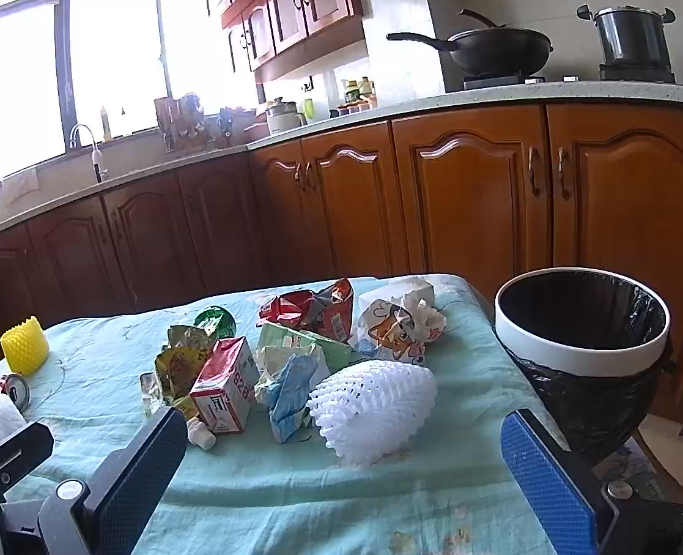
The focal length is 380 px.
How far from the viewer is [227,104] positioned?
1.878m

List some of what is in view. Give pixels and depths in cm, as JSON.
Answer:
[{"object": "trash bin", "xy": [582, 352], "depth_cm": 26.2}]

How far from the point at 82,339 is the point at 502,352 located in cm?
63.0

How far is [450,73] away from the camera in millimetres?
1116

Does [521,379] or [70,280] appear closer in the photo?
[521,379]

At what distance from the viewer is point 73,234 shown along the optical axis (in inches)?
48.45

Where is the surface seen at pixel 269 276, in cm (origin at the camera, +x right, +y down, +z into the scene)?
(-35.0, -0.7, 181.5)

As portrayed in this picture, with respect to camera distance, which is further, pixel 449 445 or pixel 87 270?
pixel 87 270

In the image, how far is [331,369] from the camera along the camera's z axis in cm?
33.0

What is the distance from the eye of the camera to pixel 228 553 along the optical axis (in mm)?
173

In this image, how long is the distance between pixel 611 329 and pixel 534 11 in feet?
3.942

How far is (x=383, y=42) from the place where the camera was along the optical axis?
48.23 inches

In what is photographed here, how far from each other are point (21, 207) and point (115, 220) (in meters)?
0.691

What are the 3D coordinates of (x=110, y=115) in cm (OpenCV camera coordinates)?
(-126.3, -90.9, 166.0)

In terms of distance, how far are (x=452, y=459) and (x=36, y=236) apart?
1.597 metres

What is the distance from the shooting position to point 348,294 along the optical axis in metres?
0.380

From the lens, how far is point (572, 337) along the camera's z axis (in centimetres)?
42.5

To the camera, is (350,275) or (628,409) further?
(350,275)
